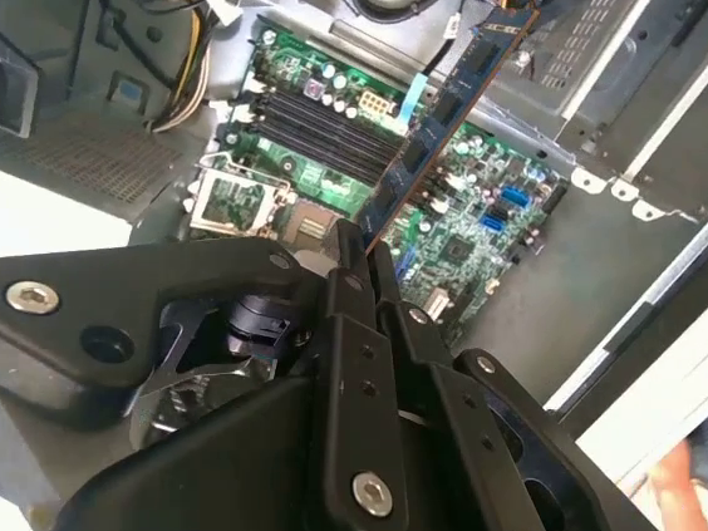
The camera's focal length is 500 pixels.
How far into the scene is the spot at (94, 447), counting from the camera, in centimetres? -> 6.5 centimetres
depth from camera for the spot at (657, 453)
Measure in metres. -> 0.550 metres
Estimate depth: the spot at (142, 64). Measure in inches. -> 13.2 inches
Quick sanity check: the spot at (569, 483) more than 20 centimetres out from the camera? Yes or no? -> no
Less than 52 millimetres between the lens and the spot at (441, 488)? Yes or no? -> no
